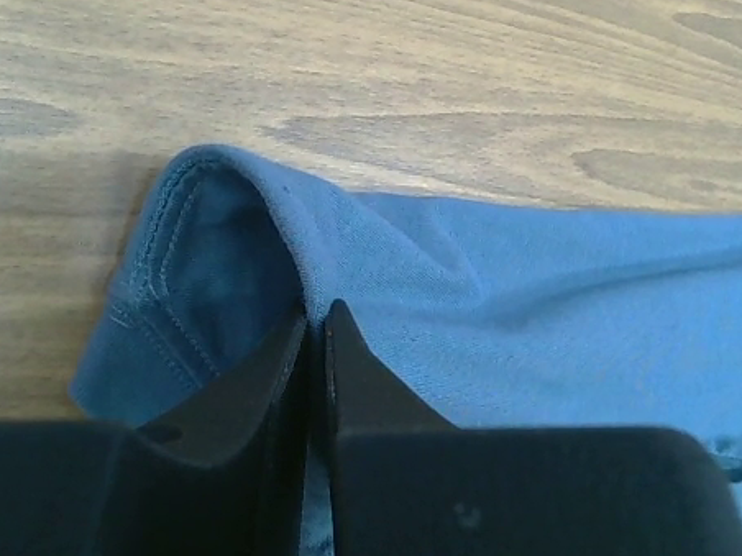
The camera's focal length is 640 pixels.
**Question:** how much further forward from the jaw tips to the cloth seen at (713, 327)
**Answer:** Roughly 0.054 m.

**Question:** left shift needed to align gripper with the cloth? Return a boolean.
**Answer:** False

